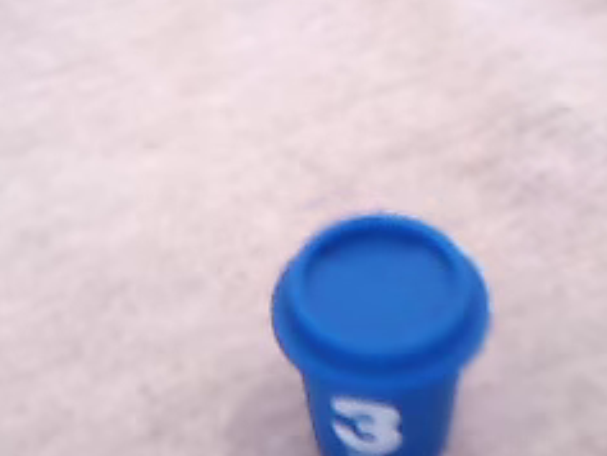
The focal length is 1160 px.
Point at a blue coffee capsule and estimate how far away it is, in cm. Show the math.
Position in the image: (380, 344)
Edges: (271, 311), (459, 379)
Apparent size = √((459 − 271)² + (379 − 311)²) = 200 px
True size ≈ 3.2 cm
Depth = focal length × true size / apparent size = 1160 × 3.2 / 200 = 18.6 cm
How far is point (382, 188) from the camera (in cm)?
26.5
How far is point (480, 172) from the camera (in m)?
0.268
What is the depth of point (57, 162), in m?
0.274
